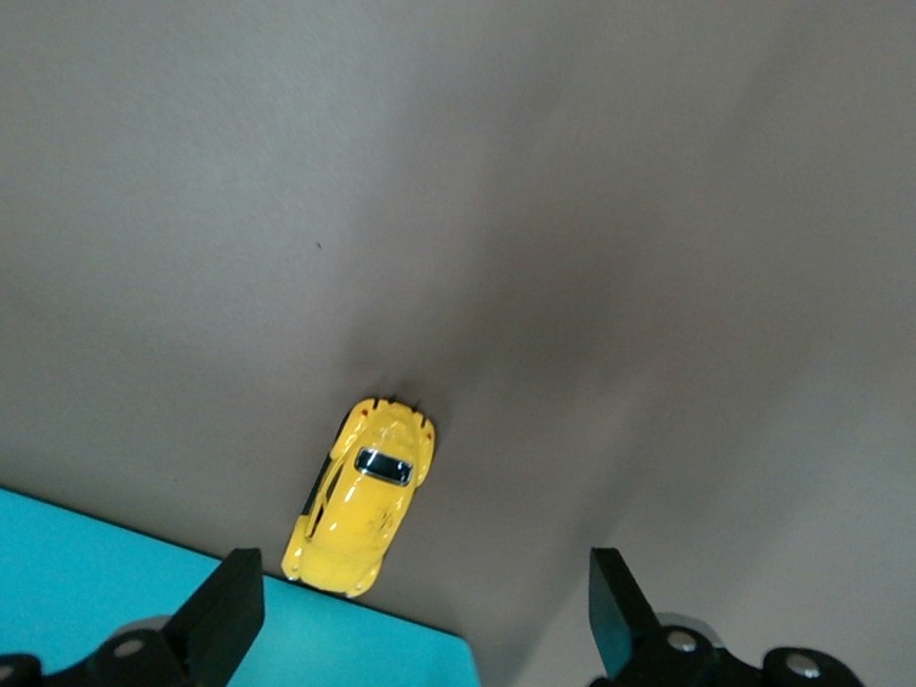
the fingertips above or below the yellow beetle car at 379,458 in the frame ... below
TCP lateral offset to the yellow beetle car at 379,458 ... 26 millimetres left
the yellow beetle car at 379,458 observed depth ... 246 millimetres
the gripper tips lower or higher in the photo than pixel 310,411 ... lower
